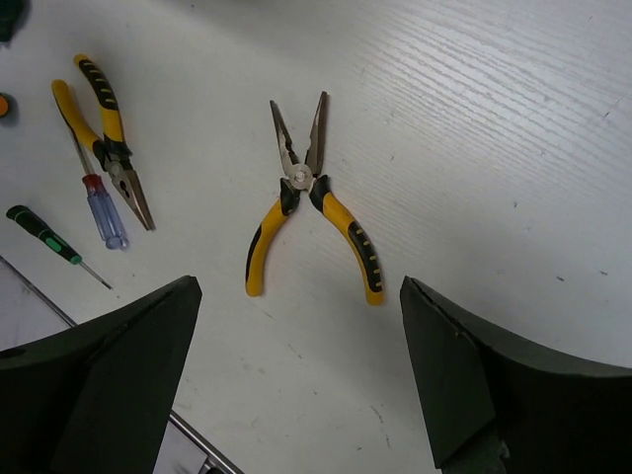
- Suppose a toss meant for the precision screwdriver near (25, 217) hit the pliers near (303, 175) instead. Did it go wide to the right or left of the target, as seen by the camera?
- Right.
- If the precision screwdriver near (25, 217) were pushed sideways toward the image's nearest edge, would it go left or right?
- Left.
